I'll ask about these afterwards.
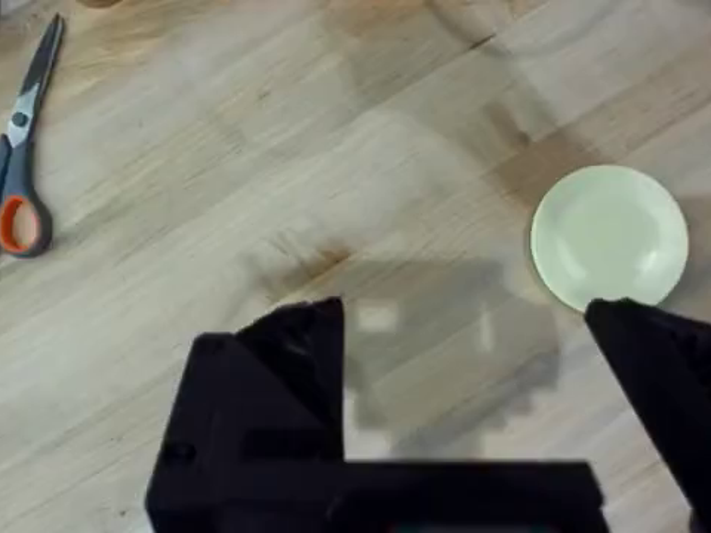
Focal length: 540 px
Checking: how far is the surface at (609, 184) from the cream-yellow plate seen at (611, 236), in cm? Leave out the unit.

3.9

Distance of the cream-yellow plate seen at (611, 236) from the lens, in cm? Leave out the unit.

40.9

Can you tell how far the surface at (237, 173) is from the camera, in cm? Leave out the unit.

42.4

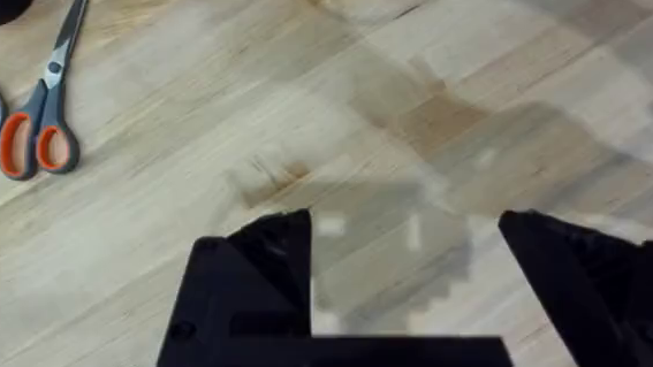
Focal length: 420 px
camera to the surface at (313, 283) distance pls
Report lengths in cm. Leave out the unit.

41.4

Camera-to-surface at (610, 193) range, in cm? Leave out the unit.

42.8

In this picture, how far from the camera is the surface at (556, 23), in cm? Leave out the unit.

44.4

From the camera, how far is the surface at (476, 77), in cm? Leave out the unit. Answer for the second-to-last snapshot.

42.7

